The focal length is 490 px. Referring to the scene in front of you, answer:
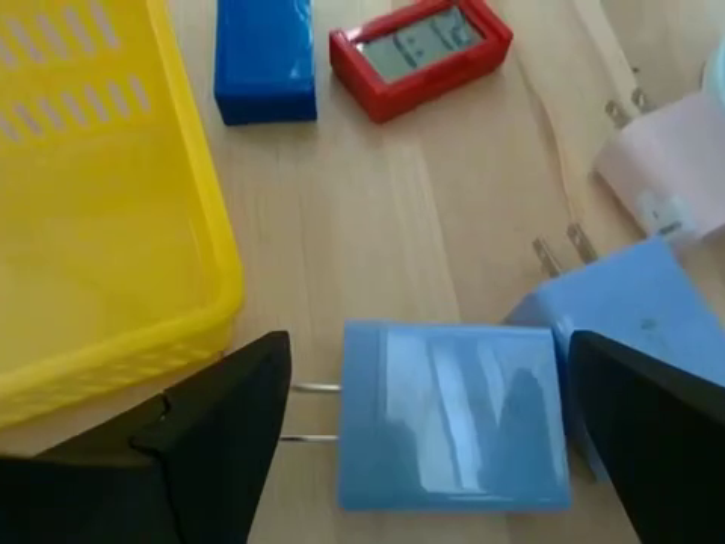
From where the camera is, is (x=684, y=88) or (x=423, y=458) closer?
(x=423, y=458)

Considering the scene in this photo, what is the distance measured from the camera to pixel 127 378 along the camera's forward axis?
0.133m

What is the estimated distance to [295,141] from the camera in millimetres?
181

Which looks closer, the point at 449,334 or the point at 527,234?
the point at 449,334

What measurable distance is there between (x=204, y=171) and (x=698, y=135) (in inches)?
6.04

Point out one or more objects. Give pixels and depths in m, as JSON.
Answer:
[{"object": "pale-blue flat plug-in adapter block", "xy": [455, 411], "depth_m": 0.119}, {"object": "yellow plastic tray", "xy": [44, 197], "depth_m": 0.171}]

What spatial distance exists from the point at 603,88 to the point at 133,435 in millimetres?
205

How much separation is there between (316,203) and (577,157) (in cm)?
9.9

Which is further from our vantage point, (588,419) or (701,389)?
(588,419)

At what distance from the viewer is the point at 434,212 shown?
17.0cm

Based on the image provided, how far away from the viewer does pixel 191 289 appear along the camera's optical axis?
15.8 centimetres

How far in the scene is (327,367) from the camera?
0.149 meters

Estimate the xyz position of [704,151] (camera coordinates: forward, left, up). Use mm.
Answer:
(151, -111, 39)

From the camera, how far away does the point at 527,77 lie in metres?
0.194

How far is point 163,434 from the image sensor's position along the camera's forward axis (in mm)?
64

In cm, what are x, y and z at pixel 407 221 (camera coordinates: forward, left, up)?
(16.8, -1.6, 1.7)

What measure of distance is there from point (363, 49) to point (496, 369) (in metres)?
0.129

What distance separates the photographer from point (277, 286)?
0.159 metres
